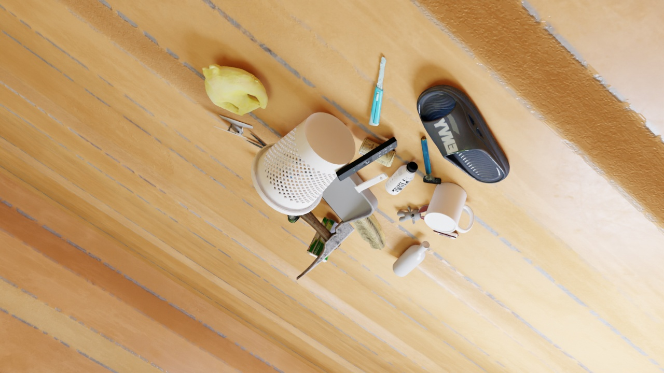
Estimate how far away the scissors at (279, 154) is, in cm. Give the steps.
Opposite edges: (245, 140), (294, 140)
Real span across the line of sight ≈ 13.3 cm
Apparent span = 294 − 245 = 49 px
Focal length ≈ 480 px
Depth = focal length × real span / apparent span = 480 × 13.3 / 49 = 130.3 cm
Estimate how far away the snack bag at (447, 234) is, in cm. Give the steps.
Opposite edges: (434, 231), (457, 232)
Real span across the line of sight ≈ 5.8 cm
Apparent span = √((457 − 434)² + (232 − 231)²) = 23 px
Depth = focal length × real span / apparent span = 480 × 5.8 / 23 = 121.0 cm
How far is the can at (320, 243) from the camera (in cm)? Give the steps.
Opposite edges: (333, 220), (315, 257)
Real span across the line of sight ≈ 12.3 cm
Apparent span = √((333 − 315)² + (257 − 220)²) = 41 px
Depth = focal length × real span / apparent span = 480 × 12.3 / 41 = 144.0 cm
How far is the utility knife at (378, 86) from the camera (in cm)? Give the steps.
Opposite edges: (384, 56), (373, 126)
Real span across the line of sight ≈ 14.1 cm
Apparent span = √((384 − 373)² + (126 − 56)²) = 71 px
Depth = focal length × real span / apparent span = 480 × 14.1 / 71 = 95.3 cm
